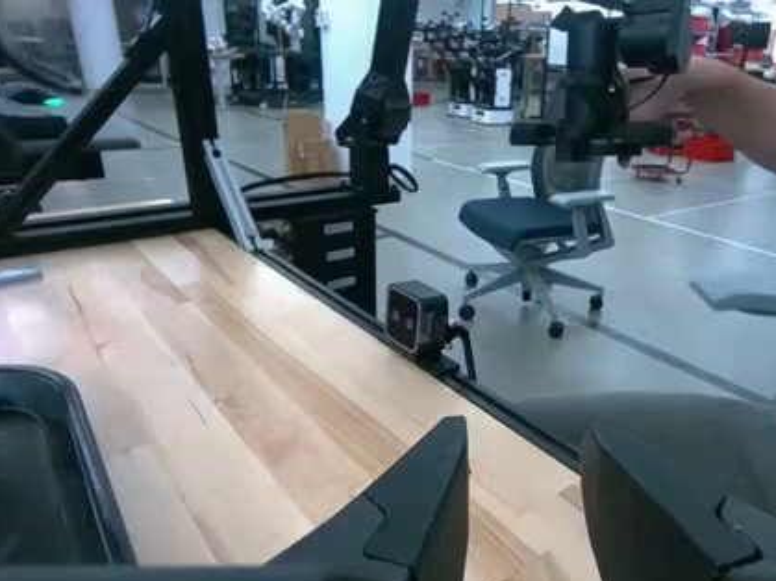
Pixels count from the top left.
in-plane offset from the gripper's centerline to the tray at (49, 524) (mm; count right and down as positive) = -227, 137
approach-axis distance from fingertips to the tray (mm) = 155
